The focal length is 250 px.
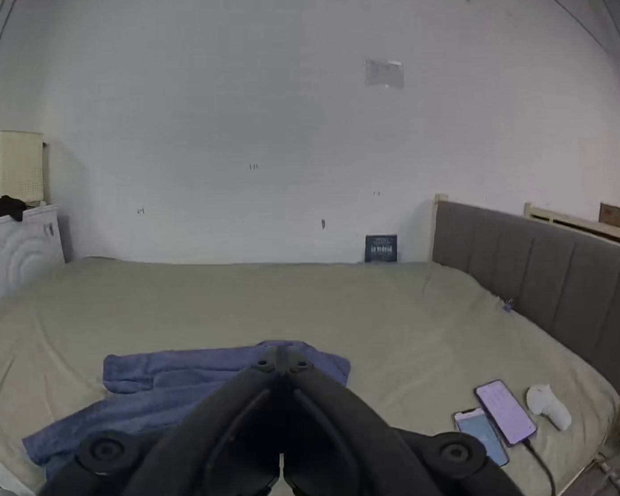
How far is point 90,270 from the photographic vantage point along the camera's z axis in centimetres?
91.1

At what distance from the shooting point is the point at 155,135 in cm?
105.2

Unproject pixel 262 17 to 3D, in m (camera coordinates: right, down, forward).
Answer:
(-0.216, -1.204, 0.936)

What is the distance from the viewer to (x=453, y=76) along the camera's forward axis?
109.2 centimetres

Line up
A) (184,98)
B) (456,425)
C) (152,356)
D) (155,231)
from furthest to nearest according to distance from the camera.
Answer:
(155,231) > (184,98) > (152,356) > (456,425)

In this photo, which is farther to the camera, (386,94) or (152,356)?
(386,94)

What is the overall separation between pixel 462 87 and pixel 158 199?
183.0 centimetres

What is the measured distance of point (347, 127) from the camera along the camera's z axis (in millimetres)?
1137

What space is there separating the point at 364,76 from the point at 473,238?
920mm

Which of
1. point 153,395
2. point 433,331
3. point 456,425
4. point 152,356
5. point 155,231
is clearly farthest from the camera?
point 155,231

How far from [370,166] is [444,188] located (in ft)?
1.483

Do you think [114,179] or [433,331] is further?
[114,179]

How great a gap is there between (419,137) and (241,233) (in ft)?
3.454

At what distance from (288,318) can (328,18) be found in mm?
1445

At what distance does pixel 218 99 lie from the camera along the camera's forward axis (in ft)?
3.426

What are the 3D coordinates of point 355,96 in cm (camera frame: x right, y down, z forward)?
(24.0, -74.5, 109.9)

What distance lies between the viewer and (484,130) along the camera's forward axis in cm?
118.4

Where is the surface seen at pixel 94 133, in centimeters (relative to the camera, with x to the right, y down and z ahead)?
(-123.0, -66.2, 99.5)

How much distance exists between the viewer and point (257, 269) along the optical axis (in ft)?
3.603

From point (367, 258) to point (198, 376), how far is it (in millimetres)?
1031

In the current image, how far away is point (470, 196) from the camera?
1278 millimetres

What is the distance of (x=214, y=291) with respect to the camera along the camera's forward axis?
853 mm
